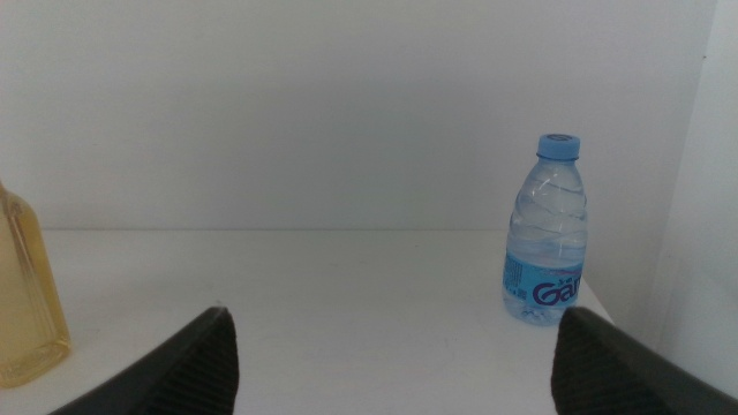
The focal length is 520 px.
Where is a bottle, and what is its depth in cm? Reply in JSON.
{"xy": [547, 234], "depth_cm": 43.7}
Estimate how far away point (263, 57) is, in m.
0.583
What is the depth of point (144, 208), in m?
0.659
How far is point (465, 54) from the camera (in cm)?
57.6
